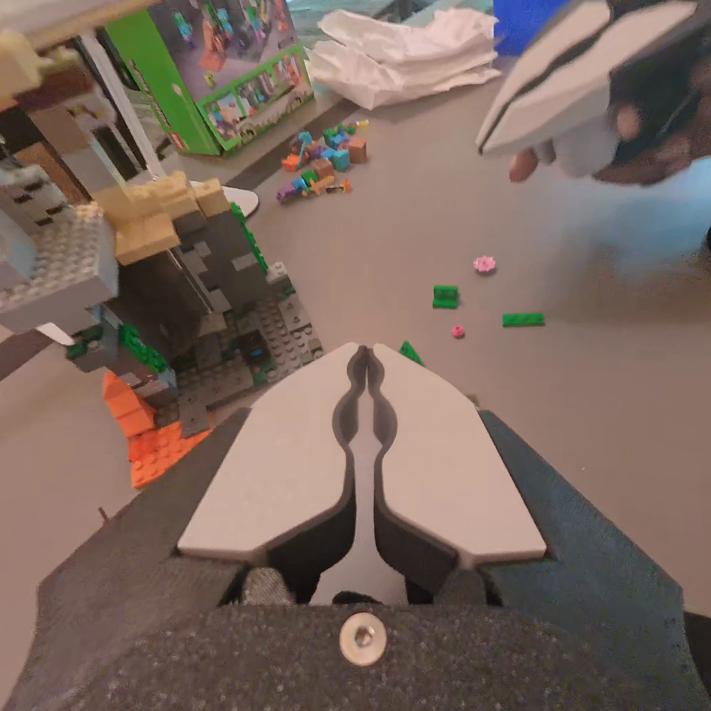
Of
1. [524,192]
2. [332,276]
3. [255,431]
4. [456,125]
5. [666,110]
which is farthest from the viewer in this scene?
[456,125]

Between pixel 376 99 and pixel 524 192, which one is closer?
pixel 524 192

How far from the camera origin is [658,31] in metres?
0.165

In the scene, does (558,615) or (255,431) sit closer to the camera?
(558,615)

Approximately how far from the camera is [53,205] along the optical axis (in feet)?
0.701

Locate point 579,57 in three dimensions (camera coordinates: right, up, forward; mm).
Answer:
(113, 148, 196)

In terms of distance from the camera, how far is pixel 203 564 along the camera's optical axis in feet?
0.198

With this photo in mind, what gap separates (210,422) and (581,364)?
22.1 centimetres

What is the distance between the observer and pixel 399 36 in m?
0.472

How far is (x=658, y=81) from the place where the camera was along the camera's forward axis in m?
0.175

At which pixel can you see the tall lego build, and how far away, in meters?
(210, 265), 0.266 meters

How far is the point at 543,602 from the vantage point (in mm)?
54

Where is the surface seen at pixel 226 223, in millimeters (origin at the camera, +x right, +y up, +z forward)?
(-81, 82, 251)

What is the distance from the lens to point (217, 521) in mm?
67

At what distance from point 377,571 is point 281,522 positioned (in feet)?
0.402

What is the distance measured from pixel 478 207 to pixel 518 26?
0.355m

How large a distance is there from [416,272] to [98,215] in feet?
0.654

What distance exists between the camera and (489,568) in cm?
5.9
